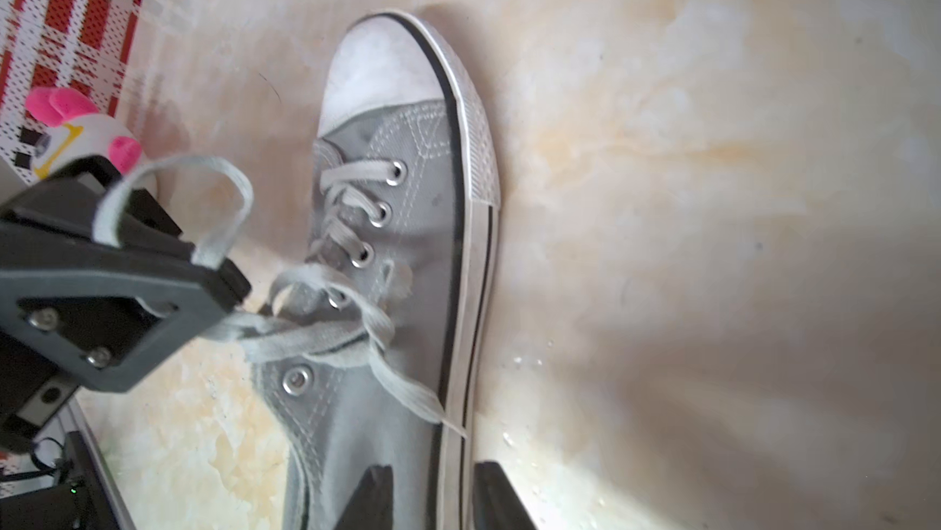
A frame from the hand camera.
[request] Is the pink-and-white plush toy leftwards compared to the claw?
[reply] yes
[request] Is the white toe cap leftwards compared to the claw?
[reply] yes
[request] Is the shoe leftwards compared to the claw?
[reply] yes
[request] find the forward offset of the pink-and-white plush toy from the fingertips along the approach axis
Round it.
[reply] 28 cm
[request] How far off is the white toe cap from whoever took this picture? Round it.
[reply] 15 cm
